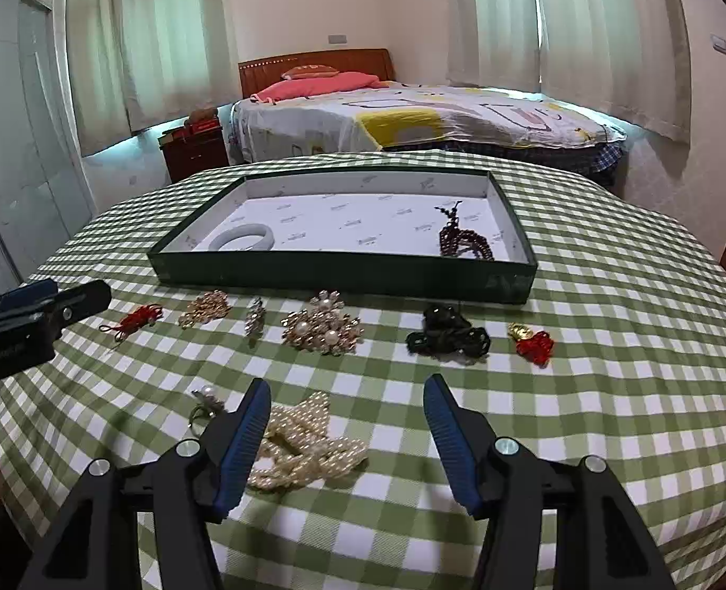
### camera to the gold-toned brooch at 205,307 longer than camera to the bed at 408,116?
no

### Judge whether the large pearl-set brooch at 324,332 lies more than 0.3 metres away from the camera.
no

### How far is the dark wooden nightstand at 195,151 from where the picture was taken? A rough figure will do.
~188 centimetres

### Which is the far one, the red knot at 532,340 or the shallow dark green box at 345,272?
the shallow dark green box

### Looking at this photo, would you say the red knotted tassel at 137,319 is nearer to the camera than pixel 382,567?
no

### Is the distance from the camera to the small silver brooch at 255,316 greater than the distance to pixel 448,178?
no

